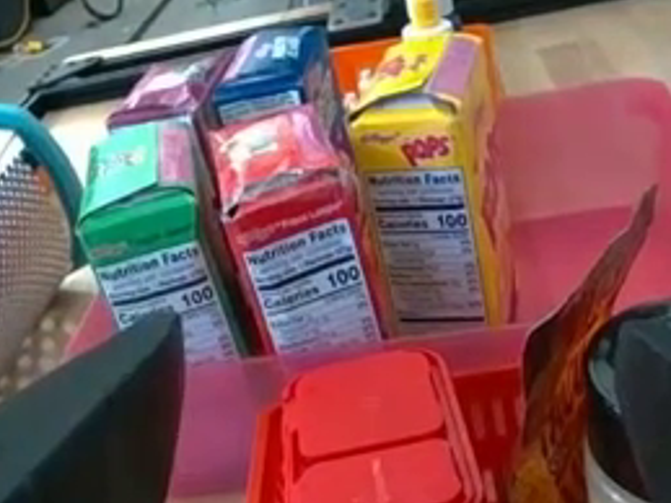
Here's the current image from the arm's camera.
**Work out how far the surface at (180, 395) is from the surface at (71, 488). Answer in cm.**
Just about 3.5 cm.

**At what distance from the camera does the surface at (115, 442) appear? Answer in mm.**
It's 83 mm away.

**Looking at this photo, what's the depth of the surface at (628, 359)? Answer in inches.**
Close to 4.2 in.

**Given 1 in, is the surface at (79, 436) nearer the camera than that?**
no

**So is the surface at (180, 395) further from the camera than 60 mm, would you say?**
yes

